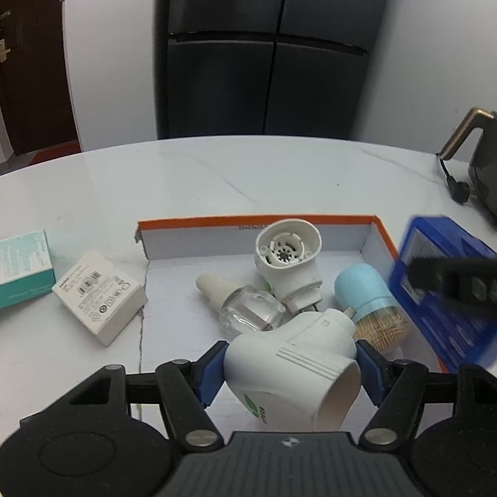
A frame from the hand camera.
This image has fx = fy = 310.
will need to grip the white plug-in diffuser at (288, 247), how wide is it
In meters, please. 0.046 m
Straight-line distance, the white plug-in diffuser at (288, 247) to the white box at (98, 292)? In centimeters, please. 16.5 cm
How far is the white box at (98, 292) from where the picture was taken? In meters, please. 0.212 m
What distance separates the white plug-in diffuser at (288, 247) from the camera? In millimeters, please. 252 mm
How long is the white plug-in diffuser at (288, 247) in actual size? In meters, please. 0.072 m
